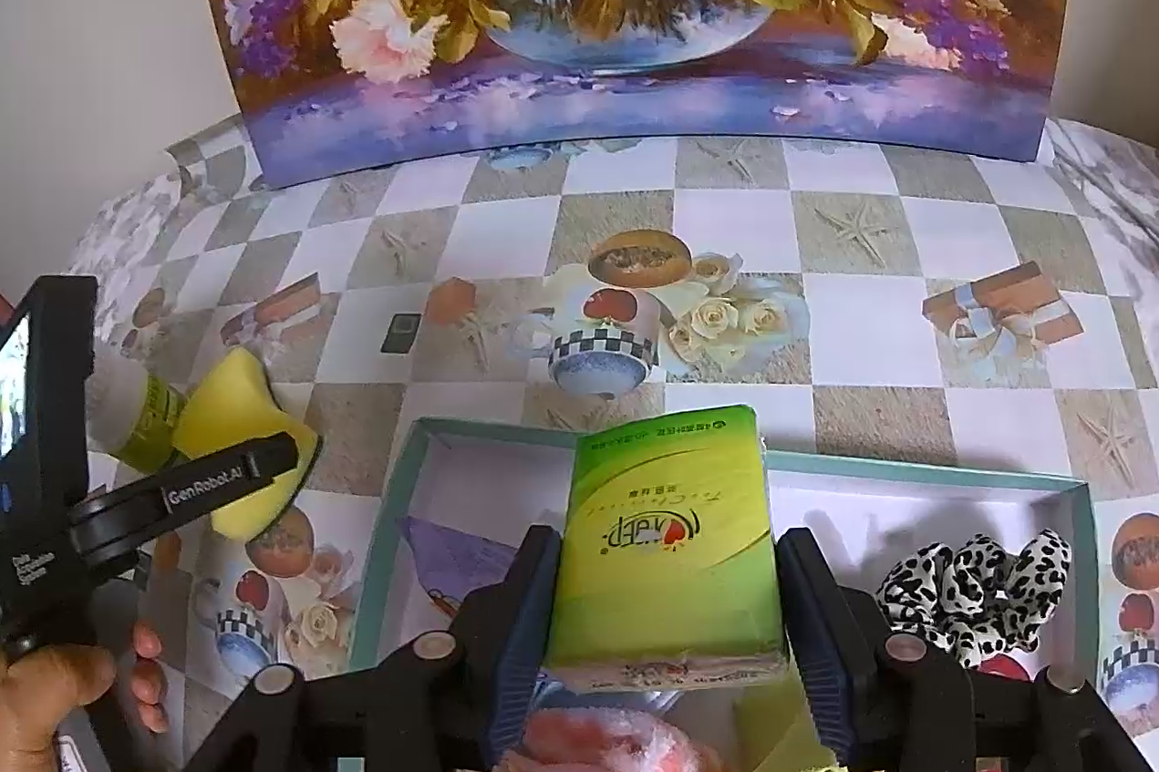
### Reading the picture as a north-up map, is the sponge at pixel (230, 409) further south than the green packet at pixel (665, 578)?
no

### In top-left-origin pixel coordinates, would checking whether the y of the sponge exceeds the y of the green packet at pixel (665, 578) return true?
no

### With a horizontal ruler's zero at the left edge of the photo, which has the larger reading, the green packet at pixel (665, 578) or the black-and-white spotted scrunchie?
the black-and-white spotted scrunchie

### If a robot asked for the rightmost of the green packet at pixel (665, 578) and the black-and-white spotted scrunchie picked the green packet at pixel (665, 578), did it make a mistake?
yes

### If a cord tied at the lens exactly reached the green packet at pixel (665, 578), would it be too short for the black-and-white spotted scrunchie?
yes

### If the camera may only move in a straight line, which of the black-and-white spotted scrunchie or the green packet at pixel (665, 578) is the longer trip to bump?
the black-and-white spotted scrunchie

